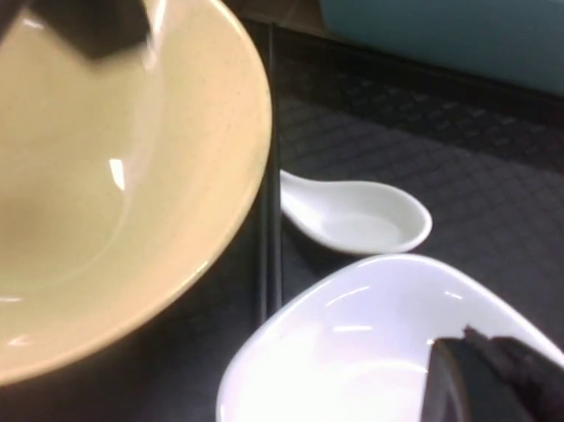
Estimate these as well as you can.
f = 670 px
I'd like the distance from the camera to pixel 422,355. 29.2 cm.
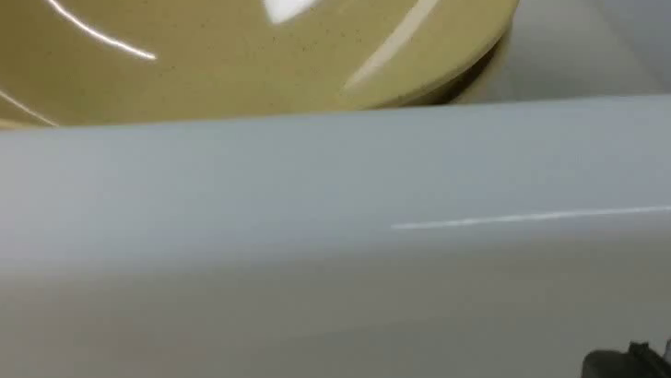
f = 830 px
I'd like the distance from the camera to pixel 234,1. 36.4 cm.
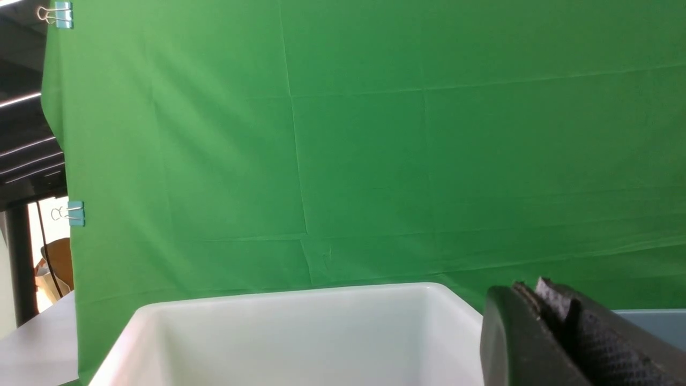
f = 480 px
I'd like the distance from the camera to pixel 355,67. 66.5 cm.
